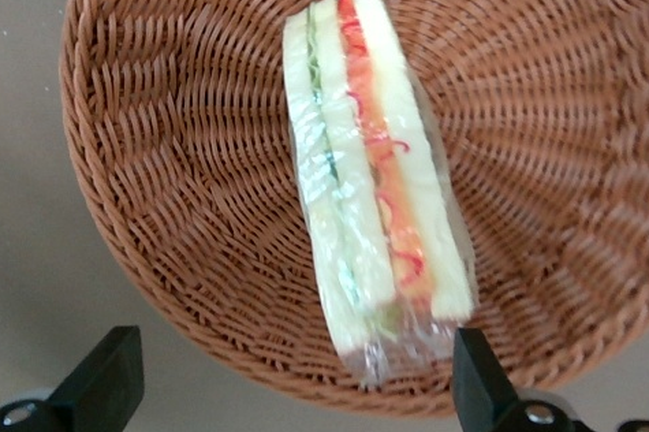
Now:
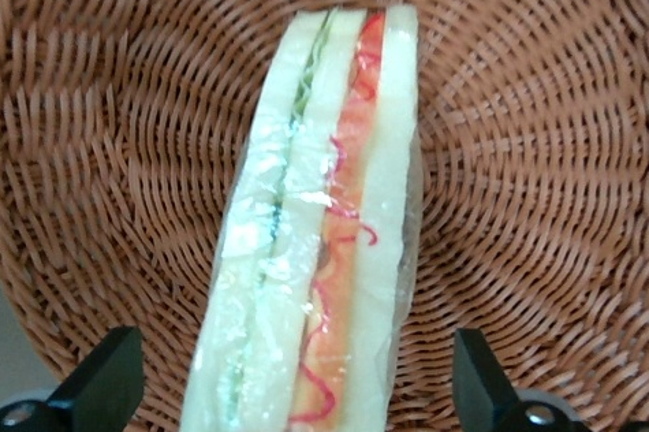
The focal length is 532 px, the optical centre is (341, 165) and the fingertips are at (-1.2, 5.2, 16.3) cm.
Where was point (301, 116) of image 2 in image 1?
[320, 89]
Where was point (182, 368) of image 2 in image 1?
[316, 327]
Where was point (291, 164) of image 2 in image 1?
[327, 123]
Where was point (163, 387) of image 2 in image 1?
[308, 346]
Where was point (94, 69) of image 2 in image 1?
[158, 130]
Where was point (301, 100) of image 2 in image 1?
[315, 78]
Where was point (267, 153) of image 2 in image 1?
[307, 124]
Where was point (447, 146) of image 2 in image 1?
[443, 91]
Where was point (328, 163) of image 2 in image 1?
[351, 108]
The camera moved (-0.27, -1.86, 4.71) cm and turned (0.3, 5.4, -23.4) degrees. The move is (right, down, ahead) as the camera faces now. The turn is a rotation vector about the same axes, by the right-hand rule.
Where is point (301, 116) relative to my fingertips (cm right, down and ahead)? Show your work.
Match in image 1: (320, 89)
Lens distortion: small
Without the rotation = (320, 89) rotated by (-0.3, -5.4, 23.4) degrees = (303, 79)
Disparity in y = 79 - 116 = -37 px
Pixels from centre = 79 - 165 = -86 px
Depth = (focal length * move down - pixels from centre * move ahead) / disparity = (532 * (-1.86) - (-86) * 4.71) / (-37) = (-989.52 - (-405.06)) / (-37) = -584.46 / (-37) = 15.8 cm
Right of the camera = (x - centre x) * depth / focal length = (301 - 341) * 15.8 / 532 = -1.2 cm
Down from the camera = (y - centre y) * depth / focal length = (116 - 165) * 15.8 / 532 = -1.5 cm
From the fingertips = (right, down, depth) - fingertips = (-1.2, -1.5, 15.8) - (-1.2, 5.2, 16.3) = (0.0, -6.7, -0.5) cm
Would closing now pinch that exact spot? no
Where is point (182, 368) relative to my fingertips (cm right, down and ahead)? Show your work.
Match in image 1: (316, 327)
Lens distortion: small
Without the rotation = (316, 327) rotated by (-0.3, -5.4, 23.4) degrees = (203, 299)
Disparity in y = 299 - 368 = -69 px
Pixels from centre = 299 - 165 = 134 px
Depth = (focal length * move down - pixels from centre * move ahead) / disparity = (532 * (-1.86) - 134 * 4.71) / (-69) = (-989.52 - 631.14) / (-69) = -1620.66 / (-69) = 23.5 cm
Right of the camera = (x - centre x) * depth / focal length = (182 - 341) * 23.5 / 532 = -7.0 cm
Down from the camera = (y - centre y) * depth / focal length = (368 - 165) * 23.5 / 532 = 9.0 cm
From the fingertips = (right, down, depth) - fingertips = (-7.0, 9.0, 23.5) - (-1.2, 5.2, 16.3) = (-5.8, 3.8, 7.2) cm
Would closing now pinch that exact spot? no
